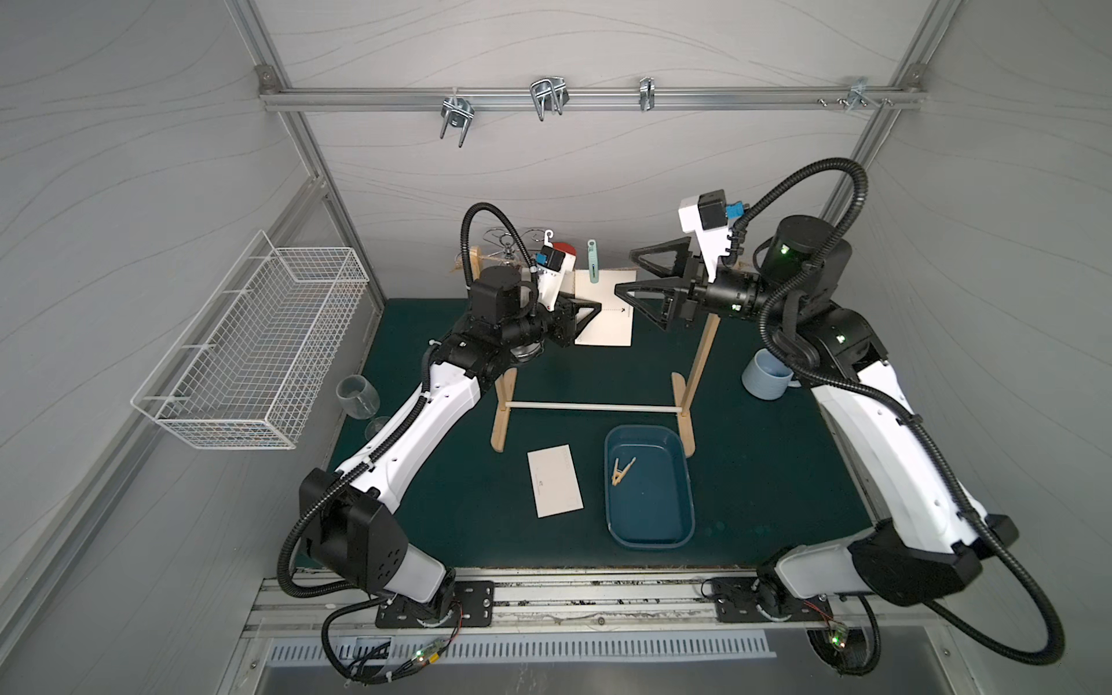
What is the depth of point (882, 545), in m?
0.453
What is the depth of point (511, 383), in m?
1.047
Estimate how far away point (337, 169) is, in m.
0.945
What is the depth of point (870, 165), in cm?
93.7
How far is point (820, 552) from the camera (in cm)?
57.6
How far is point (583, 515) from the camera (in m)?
0.858
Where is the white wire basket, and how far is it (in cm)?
(273, 333), 73.6 cm
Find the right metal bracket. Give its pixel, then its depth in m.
(858, 94), 0.786 m
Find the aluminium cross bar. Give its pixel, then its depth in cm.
(900, 97), 80.6 cm
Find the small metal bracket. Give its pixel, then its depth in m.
(647, 100), 0.796 m
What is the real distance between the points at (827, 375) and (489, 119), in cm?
78.1
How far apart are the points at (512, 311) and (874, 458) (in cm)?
44.8
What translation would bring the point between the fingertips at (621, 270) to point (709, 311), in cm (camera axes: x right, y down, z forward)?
10.0, 5.4, -3.5
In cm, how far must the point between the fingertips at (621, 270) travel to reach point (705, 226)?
12.1
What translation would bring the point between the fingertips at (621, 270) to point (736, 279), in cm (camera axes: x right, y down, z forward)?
12.4, 1.9, -5.3
